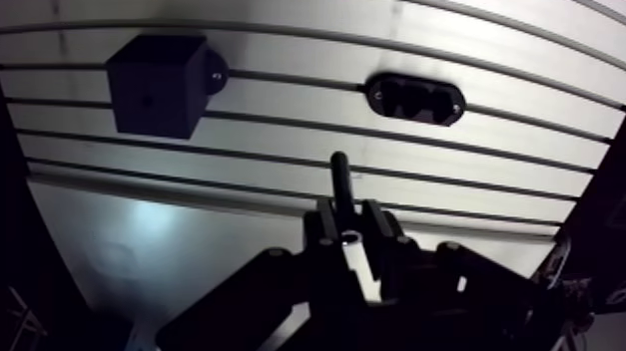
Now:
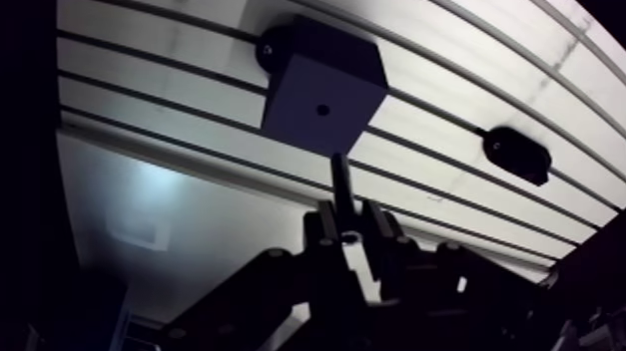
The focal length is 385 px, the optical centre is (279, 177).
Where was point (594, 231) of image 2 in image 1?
[589, 177]
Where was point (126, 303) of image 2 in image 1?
[135, 340]
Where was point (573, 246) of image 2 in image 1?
[572, 202]
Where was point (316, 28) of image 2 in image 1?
[146, 40]
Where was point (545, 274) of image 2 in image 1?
[551, 245]
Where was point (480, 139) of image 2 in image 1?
[361, 95]
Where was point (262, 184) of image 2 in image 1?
[184, 195]
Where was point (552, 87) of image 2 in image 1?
[409, 10]
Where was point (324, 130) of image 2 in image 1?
[159, 118]
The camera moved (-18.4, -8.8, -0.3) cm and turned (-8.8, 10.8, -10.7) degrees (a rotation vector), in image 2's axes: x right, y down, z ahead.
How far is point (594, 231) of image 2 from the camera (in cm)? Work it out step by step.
Match in image 1: (589, 177)
Lens distortion: too large to triangulate
Depth by eye ≈ 46.9 cm
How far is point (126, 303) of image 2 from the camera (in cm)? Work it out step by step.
Match in image 1: (135, 340)
Lens distortion: too large to triangulate
Depth by eye ≈ 68.9 cm
